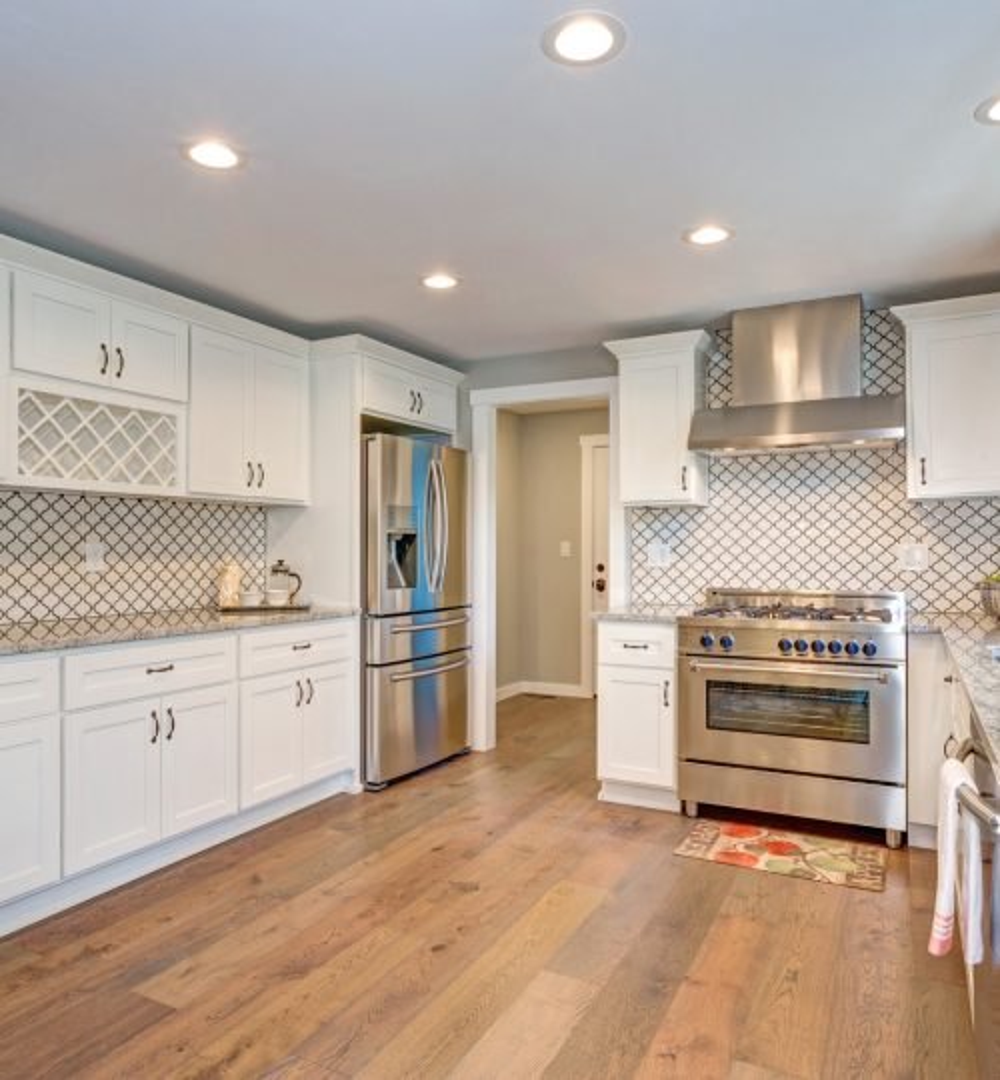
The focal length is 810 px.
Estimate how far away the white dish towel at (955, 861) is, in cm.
149.3
